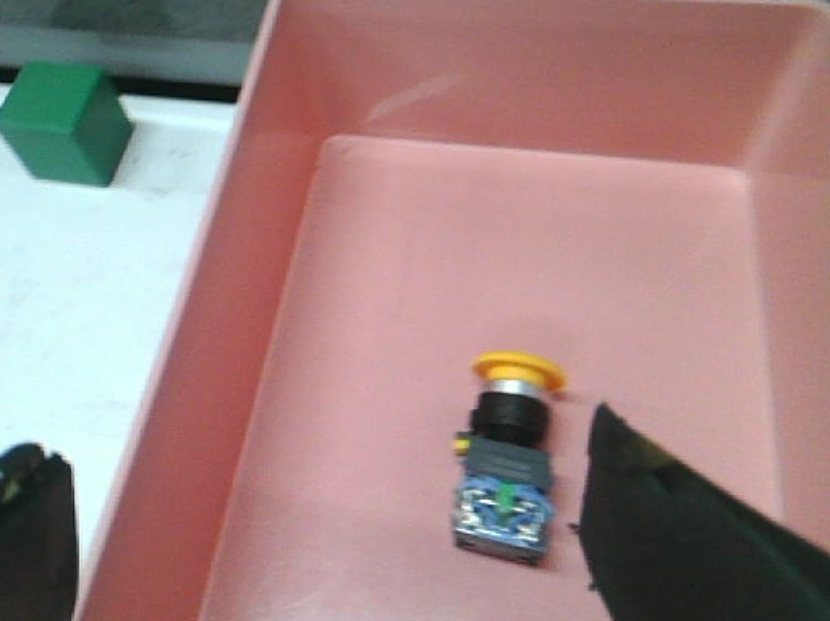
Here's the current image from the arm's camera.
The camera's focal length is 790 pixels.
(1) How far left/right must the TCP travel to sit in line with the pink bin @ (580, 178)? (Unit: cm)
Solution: Right by 13.4 cm.
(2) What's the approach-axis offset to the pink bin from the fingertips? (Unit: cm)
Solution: 30.2 cm.
